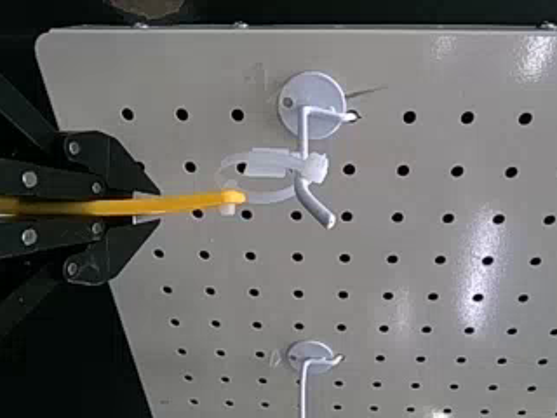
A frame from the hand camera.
<question>With the hook at (317, 206) as zero, what's the depth of pixel (324, 324)? (in centimetres) Format: JSON</question>
<answer>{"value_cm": 15.2}</answer>
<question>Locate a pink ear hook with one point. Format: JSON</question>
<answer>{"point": null}</answer>
